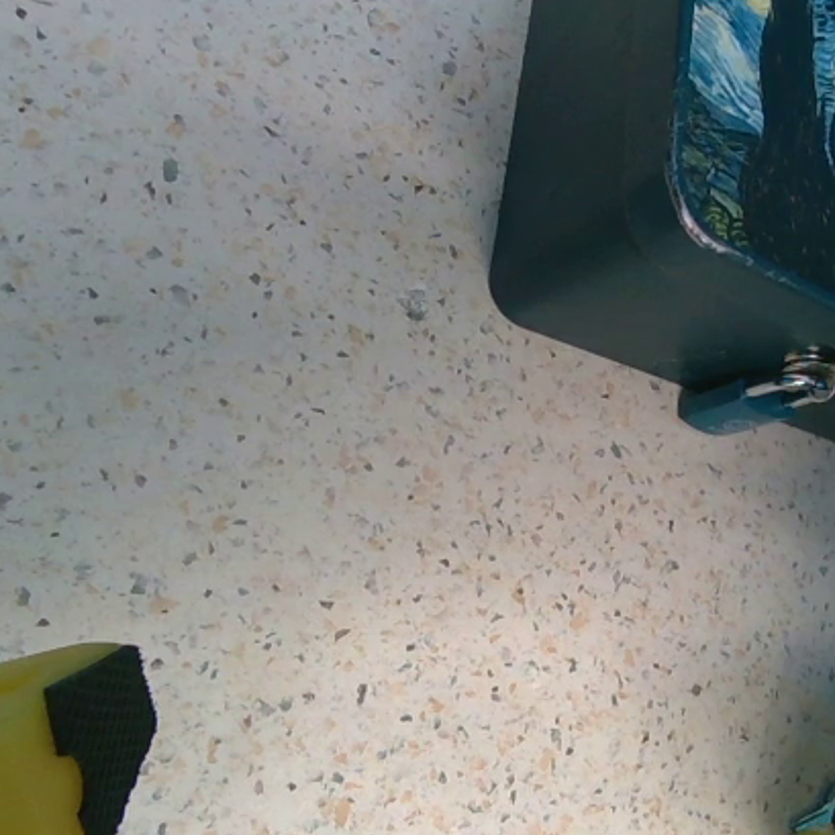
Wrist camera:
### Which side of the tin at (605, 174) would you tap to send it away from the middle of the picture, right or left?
Left

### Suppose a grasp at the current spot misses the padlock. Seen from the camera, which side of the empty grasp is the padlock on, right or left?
Right

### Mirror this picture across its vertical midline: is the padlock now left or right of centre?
Left

